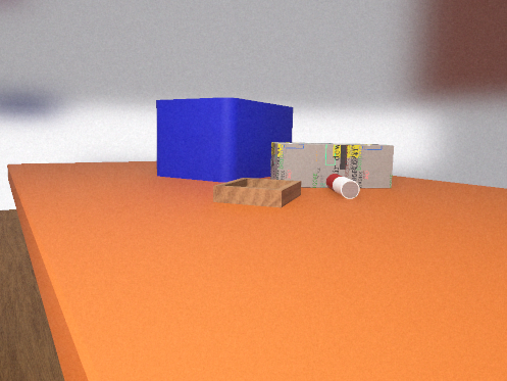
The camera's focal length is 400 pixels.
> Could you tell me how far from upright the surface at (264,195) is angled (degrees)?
1
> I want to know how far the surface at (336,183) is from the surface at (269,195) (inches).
4.0
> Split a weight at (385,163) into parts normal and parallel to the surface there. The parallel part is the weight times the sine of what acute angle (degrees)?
90
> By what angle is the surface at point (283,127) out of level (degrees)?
90
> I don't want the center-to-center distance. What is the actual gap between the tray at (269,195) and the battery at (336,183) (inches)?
1.4
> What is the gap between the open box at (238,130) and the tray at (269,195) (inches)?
3.0
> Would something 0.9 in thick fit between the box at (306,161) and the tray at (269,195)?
Yes.
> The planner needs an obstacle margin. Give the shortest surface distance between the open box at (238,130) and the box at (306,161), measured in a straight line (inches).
1.2
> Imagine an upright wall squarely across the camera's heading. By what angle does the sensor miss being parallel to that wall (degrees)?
8
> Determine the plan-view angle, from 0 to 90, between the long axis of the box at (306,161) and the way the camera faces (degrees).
85
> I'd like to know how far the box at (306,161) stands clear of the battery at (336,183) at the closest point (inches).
0.5
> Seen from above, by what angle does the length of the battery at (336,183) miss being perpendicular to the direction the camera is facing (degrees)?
88
